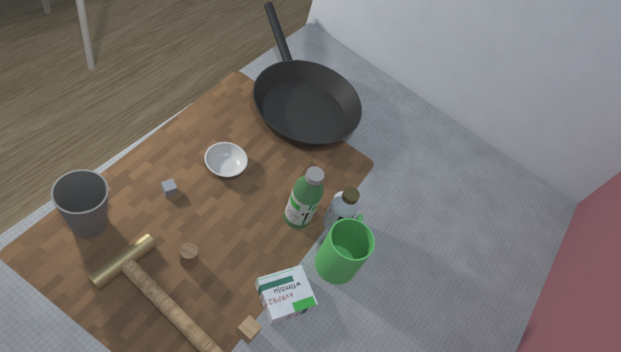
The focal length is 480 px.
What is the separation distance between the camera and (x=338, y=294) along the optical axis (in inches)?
33.29

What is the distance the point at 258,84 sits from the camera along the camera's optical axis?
3.389ft

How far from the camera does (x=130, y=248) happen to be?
0.78 metres

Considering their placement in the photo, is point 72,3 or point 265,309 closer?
point 265,309

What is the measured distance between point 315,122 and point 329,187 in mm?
165

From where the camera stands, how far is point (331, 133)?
1050 mm

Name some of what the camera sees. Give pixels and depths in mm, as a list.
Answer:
- block [168, 188]: 860 mm
- mug [349, 246]: 882 mm
- pan [305, 98]: 1090 mm
- cube [248, 329]: 747 mm

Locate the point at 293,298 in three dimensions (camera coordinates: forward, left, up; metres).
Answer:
(0.791, 0.028, -0.201)

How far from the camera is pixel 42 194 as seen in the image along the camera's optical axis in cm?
162.0

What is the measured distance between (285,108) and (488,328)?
596 millimetres

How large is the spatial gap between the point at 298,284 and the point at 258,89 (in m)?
0.44

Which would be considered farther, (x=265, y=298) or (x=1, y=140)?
(x=1, y=140)

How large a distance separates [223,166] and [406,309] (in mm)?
431

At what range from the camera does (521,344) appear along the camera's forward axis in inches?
34.00

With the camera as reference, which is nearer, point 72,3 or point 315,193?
point 315,193

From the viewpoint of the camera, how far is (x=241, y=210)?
2.933 ft

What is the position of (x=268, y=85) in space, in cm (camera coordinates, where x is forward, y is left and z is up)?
(107.1, 9.3, 20.0)

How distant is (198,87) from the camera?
2.05 m
